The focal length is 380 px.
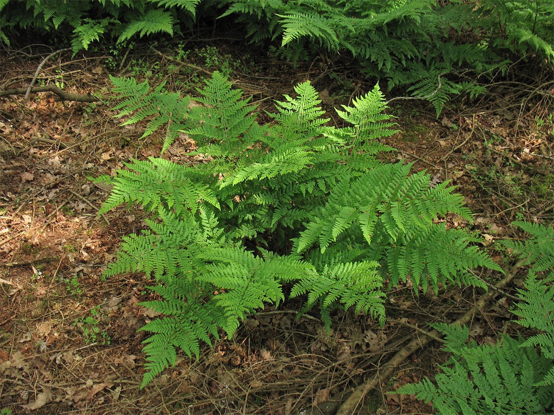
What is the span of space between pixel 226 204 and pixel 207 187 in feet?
1.39

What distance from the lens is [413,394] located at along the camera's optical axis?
109 inches

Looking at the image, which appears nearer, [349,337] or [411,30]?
[349,337]

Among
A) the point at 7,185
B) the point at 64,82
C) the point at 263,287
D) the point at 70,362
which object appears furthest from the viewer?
the point at 64,82

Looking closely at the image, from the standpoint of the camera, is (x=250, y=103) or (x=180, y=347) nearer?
(x=180, y=347)

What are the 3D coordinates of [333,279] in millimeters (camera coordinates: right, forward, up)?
(403, 2705, -515)

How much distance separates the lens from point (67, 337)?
3037 mm

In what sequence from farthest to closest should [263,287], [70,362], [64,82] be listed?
[64,82]
[70,362]
[263,287]

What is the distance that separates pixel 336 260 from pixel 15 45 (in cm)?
483

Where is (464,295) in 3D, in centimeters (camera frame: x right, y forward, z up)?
(170, 345, -80)

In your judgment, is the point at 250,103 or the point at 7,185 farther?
the point at 250,103

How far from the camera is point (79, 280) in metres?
3.35

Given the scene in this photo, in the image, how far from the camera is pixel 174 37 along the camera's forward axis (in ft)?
16.9

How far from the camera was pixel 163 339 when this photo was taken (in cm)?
258

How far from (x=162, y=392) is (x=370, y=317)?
178cm

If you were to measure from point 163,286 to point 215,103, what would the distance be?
1.60 metres

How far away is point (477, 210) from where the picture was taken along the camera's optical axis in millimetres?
3975

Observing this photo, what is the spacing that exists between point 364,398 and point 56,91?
4.54 m

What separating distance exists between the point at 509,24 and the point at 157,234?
472 cm

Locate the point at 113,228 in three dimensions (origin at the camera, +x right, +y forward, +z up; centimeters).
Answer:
(-161, 373, -21)

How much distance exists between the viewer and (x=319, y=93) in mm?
4840

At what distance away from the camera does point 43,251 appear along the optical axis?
11.4 feet

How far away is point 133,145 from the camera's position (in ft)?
14.2
